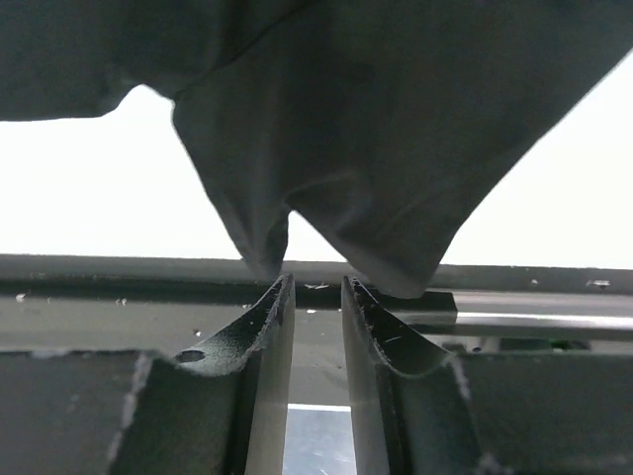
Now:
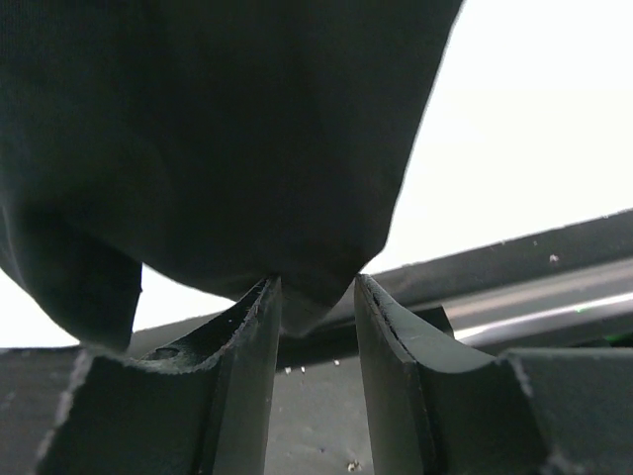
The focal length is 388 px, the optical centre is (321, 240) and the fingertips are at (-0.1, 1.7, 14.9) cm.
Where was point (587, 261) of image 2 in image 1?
[553, 289]
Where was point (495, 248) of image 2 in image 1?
[503, 268]
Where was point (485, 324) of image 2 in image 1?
[477, 312]
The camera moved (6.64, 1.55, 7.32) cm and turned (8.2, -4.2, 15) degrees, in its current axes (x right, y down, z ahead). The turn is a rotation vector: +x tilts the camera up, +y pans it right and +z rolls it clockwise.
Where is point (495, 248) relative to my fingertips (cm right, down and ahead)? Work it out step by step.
Same point in image 1: (503, 268)
Lens distortion: small
Without the rotation = (503, 268) rotated by (-8.2, 4.2, -15) degrees = (550, 271)
Disparity in x = 550 - 495 = 55 px
Pixels from centre = 550 - 321 = 229 px
Depth = (focal length * move right - pixels from centre * move ahead) / disparity = (388 * 6.64 - 229 * 7.32) / 55 = (2576.32 - 1676.28) / 55 = 900.04 / 55 = 16.4 cm
Right of the camera = (x - centre x) * depth / focal length = (495 - 321) * 16.4 / 388 = 7.4 cm
Down from the camera = (y - centre y) * depth / focal length = (248 - 240) * 16.4 / 388 = 0.3 cm
Offset = (right, down, depth) - fingertips = (7.4, 0.3, 16.4) - (-0.1, 1.7, 14.9) = (7.5, -1.4, 1.5) cm
Would the fingertips close on that exact spot? no
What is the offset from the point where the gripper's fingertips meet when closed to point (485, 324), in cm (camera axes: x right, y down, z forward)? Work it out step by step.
Same point in image 1: (477, 312)
Lens distortion: small
Without the rotation = (477, 312) rotated by (-8.2, 4.2, -15) degrees = (538, 324)
Disparity in x = 538 - 485 = 53 px
Pixels from centre = 538 - 321 = 217 px
Depth = (focal length * move right - pixels from centre * move ahead) / disparity = (388 * 6.64 - 217 * 7.32) / 53 = (2576.32 - 1588.44) / 53 = 987.88 / 53 = 18.6 cm
Right of the camera = (x - centre x) * depth / focal length = (485 - 321) * 18.6 / 388 = 7.9 cm
Down from the camera = (y - centre y) * depth / focal length = (324 - 240) * 18.6 / 388 = 4.0 cm
Offset = (right, down, depth) - fingertips = (7.9, 4.0, 18.6) - (-0.1, 1.7, 14.9) = (8.0, 2.3, 3.7) cm
Would the fingertips close on that exact spot? no
